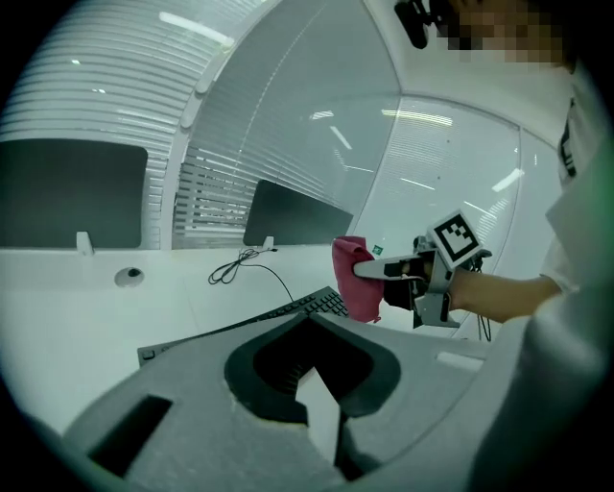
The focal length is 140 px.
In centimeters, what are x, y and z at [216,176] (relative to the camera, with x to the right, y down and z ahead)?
(-26.7, -19.8, 36.1)

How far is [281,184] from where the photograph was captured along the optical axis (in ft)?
1.759

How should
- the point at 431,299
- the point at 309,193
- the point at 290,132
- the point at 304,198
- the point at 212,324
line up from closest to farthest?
the point at 431,299, the point at 212,324, the point at 290,132, the point at 304,198, the point at 309,193

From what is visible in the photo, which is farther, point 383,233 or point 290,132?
point 383,233

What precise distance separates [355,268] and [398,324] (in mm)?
332

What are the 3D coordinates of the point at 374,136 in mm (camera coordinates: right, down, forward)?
(487, -778, 857)

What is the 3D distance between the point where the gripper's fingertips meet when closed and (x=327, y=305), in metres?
0.258

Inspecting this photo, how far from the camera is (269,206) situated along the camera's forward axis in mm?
493

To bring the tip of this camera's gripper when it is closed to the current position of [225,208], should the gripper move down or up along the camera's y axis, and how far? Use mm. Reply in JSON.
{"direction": "up", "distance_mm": 168}

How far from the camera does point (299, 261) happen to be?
0.577 meters

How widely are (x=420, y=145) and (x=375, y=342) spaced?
148.0 cm

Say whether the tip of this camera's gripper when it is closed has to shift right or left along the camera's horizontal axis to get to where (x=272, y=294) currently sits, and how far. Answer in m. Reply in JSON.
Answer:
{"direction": "left", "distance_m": 0.094}

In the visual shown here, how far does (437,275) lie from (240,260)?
46.0 centimetres

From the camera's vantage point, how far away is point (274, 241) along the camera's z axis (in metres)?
0.592

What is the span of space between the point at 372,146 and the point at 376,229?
64.9 cm

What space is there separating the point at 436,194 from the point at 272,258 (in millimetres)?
1228

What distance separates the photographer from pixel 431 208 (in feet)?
2.893

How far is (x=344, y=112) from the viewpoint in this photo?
57.6 cm

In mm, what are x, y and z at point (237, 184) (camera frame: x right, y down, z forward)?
(-224, -192, 418)

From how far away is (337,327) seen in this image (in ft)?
0.268

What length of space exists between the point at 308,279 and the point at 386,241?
0.903m

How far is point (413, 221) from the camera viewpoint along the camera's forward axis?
0.966m

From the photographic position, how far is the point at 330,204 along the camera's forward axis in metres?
0.826

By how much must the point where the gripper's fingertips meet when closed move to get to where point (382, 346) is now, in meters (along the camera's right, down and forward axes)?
(0.029, -0.002, -0.051)

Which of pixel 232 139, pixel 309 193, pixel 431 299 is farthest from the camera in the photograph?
pixel 309 193

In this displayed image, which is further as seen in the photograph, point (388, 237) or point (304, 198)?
point (388, 237)

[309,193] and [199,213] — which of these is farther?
[309,193]
